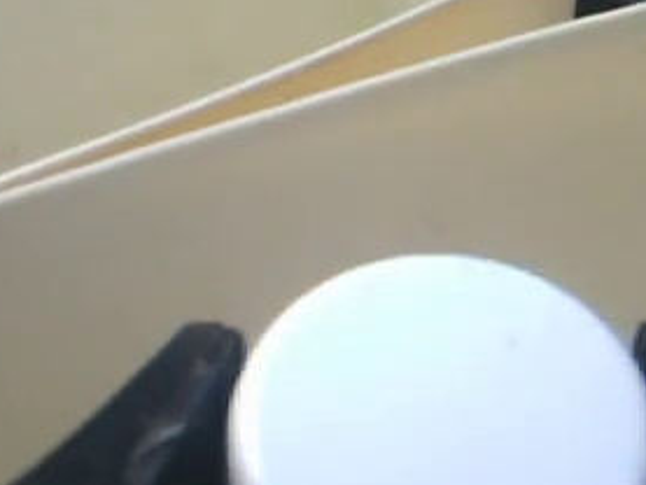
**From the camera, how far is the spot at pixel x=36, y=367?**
It's 19.1 centimeters away.

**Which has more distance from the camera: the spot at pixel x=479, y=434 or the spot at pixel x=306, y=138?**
Looks like the spot at pixel x=306, y=138.

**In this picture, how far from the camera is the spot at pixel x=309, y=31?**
I'd say 37.9 centimeters.

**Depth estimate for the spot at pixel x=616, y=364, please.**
It's about 10.7 centimeters away.

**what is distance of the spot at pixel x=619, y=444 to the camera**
Its depth is about 10.1 centimeters.

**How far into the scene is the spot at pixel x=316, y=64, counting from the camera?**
19.7 centimeters or so.

